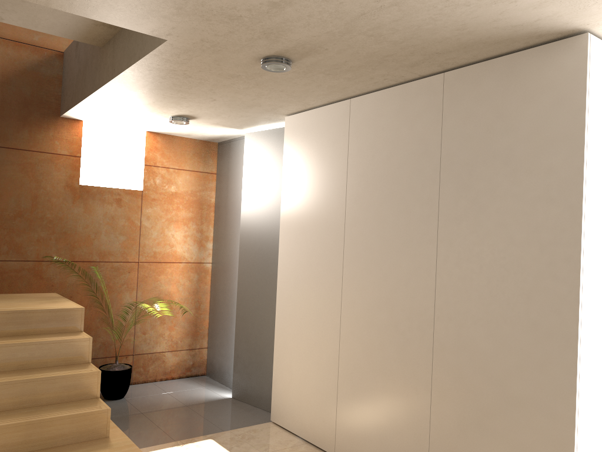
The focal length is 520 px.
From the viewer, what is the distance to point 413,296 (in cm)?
309

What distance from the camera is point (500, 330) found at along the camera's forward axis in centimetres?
263

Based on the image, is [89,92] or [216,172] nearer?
[89,92]

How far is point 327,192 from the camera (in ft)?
12.4

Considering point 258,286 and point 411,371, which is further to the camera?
point 258,286

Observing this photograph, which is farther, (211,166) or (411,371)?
(211,166)

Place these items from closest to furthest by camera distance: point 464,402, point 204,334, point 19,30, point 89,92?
point 464,402
point 89,92
point 19,30
point 204,334

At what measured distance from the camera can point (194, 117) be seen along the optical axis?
4519 mm

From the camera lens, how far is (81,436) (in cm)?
321

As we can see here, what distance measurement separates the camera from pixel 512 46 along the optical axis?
260 cm

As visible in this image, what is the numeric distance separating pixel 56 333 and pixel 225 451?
149 cm

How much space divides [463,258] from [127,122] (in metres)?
3.42

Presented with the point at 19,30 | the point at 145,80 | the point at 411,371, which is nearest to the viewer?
the point at 411,371

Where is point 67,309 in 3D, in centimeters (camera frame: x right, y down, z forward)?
(-173, 62, 386)

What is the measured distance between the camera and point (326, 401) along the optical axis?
12.1 feet

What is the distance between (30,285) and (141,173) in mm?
1466

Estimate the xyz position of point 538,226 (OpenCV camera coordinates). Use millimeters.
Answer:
(1139, 4, 2497)

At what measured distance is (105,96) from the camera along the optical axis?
396 centimetres

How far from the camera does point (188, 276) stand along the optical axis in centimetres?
550

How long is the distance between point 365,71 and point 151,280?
3233 millimetres

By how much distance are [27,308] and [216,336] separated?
2.10 metres

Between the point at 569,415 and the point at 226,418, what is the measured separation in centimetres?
281

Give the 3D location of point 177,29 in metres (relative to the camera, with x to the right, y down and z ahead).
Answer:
(-0.61, -0.97, 2.59)
